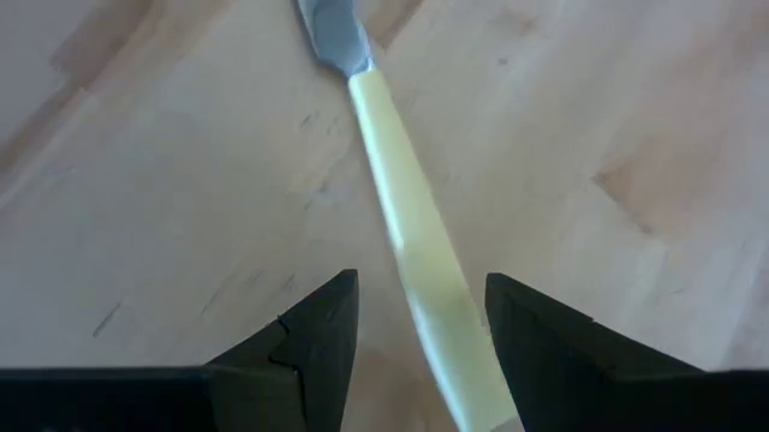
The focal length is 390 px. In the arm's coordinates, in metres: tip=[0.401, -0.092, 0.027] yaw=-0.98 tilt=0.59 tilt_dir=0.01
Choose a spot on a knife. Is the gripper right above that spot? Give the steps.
Knife: pixel (421, 257)
Spot straight below the gripper: (413, 286)
Error right in the image: about 0.002 m
Error up in the image: about 0.008 m
Image right, in the arm's axes = (cos(yaw), sin(yaw)) = (cos(-0.98), sin(-0.98)) = (0.557, -0.830)
Image up, in the arm's axes = (-sin(yaw), cos(yaw)) = (0.830, 0.557)
Move = error right * image right + error up * image up = 0.002 * (0.557, -0.830) + 0.008 * (0.830, 0.557) = (0.008, 0.003) m
New position = tip + move = (0.401, -0.092) + (0.008, 0.003) = (0.409, -0.089) m
Length of the move = sqrt(0.008^2 + 0.003^2) = 0.009 m
Lined up (within 0.02 m)? 0.009 < 0.02, so yes
